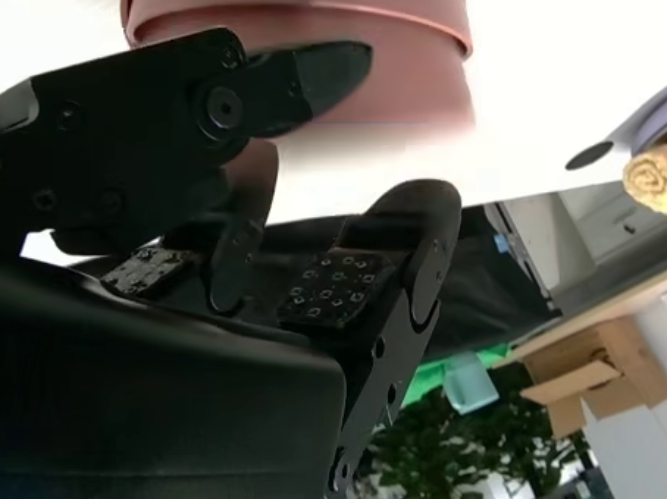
From the viewpoint of this shot, is the point at <566, 404> under 300cm away? (Y/N) -> Y.
Has the point at <87, 129> got more than 10cm of space between it and the camera? (Y/N) -> N.
If you measured from the camera, would the point at <168, 449> or the point at <190, 97> be closer? -> point at <168, 449>
I'm trying to figure out if the point at <470, 436> or the point at <177, 404> is closer to the camera. Which? -> point at <177, 404>
distance the point at <168, 449> and the point at <566, 404>
Measure in centimeters. Just the number. -> 235.0
camera to the point at <642, 496> distance pls
Measure in centimeters. Just the number. -> 219.7
